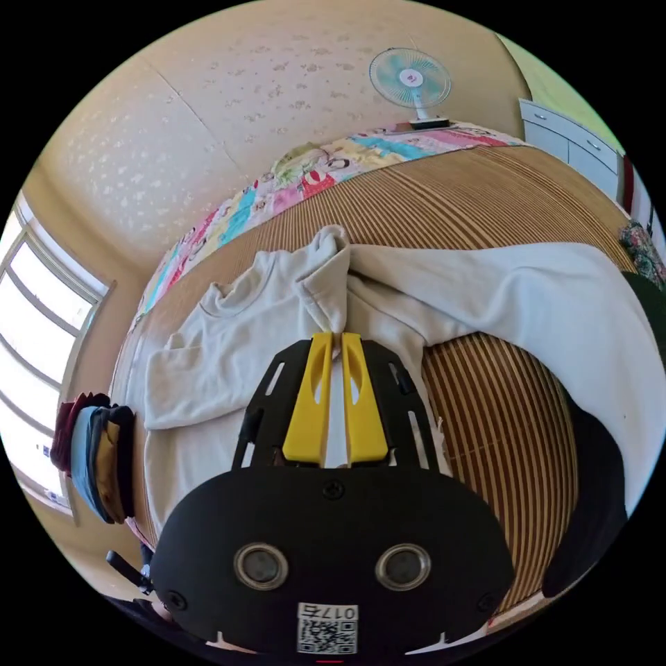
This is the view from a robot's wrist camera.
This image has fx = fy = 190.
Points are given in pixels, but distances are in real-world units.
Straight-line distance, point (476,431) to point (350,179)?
61.3 cm
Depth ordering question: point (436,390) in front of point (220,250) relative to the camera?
yes
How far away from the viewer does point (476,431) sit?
12.7 cm
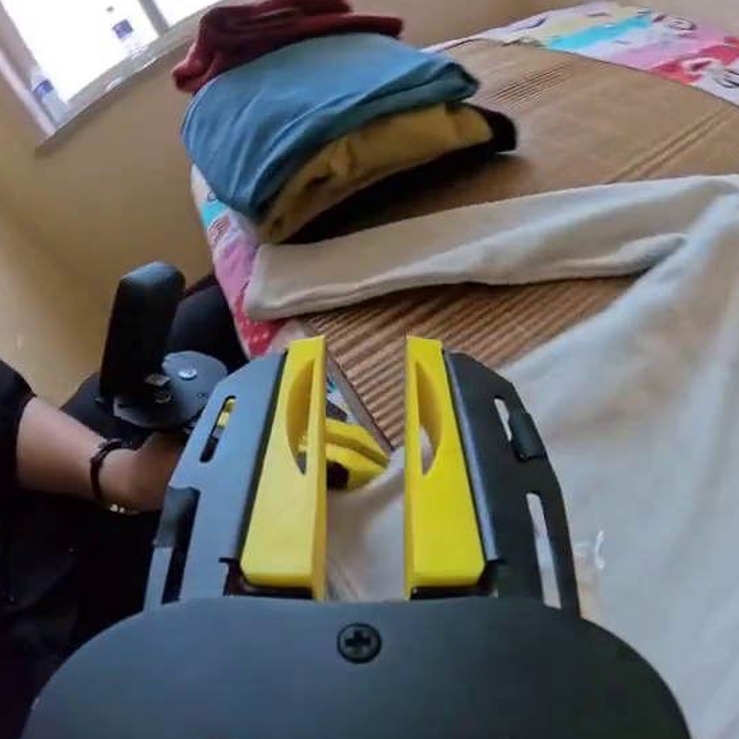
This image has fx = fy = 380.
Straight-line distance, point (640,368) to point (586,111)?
49.4 cm
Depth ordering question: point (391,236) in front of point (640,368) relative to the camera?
no
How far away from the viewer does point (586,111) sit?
46.4 cm
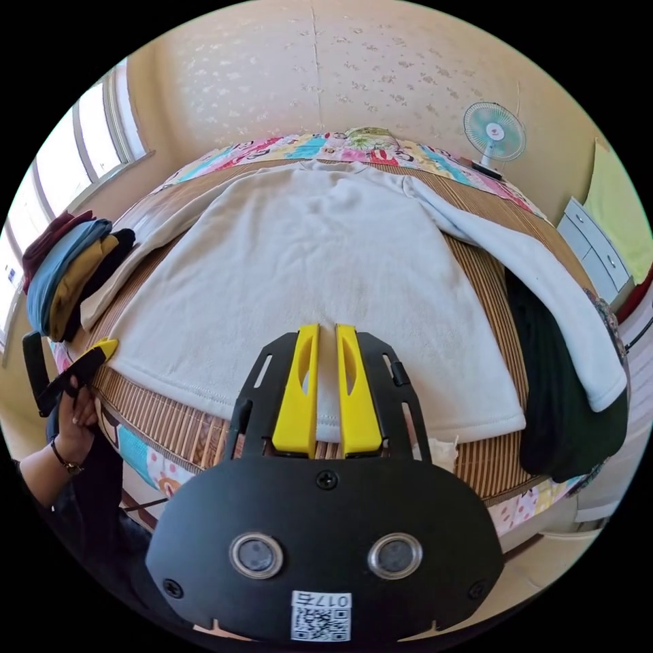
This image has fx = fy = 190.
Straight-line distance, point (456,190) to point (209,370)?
75.5 cm
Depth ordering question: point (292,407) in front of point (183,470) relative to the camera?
yes
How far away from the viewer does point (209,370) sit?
15.7 cm
